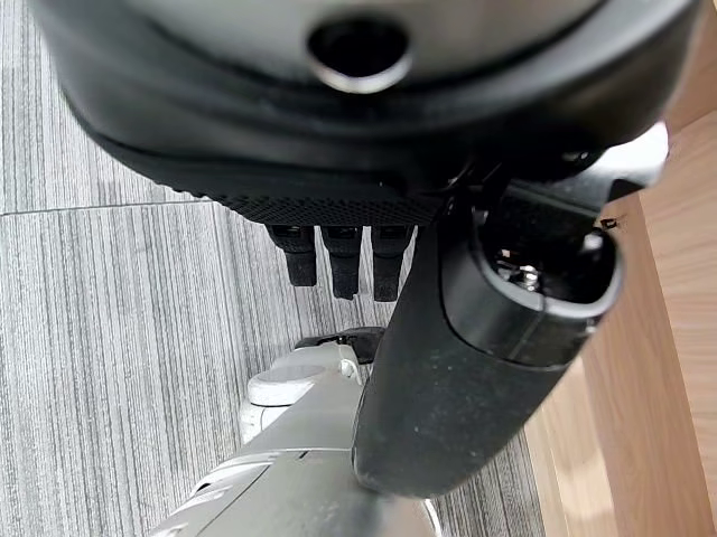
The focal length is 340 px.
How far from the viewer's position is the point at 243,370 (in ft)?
1.798

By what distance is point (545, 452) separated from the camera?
63.5cm

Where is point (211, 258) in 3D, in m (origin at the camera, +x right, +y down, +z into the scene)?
(-0.270, -0.039, 0.564)

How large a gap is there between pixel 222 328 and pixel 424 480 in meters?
0.533

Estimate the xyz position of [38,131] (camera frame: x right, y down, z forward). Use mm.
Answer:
(-539, -244, 539)

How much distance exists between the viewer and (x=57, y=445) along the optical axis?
0.487 metres

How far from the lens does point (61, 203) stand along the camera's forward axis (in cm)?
53.1

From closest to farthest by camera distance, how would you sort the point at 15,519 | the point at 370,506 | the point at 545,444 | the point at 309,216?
1. the point at 309,216
2. the point at 370,506
3. the point at 15,519
4. the point at 545,444

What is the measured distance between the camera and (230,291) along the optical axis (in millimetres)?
562

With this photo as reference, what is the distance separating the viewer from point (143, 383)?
1.710ft

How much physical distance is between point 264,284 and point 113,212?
26.0 centimetres

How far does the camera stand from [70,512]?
480mm

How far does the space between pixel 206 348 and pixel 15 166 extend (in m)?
0.413

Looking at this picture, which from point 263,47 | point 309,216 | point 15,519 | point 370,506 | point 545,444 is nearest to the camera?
point 263,47

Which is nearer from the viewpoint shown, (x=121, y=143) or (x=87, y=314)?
(x=121, y=143)

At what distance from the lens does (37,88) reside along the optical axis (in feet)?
1.799

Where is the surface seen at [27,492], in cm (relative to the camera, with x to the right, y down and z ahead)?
(-49.2, 29.8, 47.1)

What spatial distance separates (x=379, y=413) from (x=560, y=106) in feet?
0.236

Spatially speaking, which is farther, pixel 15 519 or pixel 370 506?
pixel 15 519

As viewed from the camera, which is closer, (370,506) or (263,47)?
(263,47)

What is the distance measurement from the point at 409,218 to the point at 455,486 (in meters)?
0.067

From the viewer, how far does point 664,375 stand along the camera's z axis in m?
0.638

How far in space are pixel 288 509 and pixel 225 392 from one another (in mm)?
475
